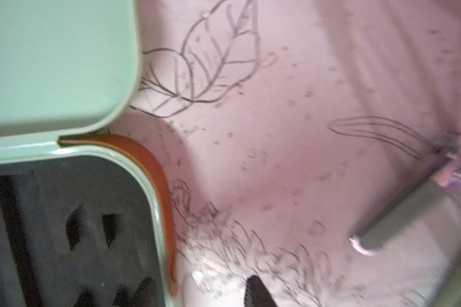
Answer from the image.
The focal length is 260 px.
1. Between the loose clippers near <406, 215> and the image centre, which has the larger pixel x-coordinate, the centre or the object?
the object
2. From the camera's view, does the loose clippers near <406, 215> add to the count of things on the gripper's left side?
no
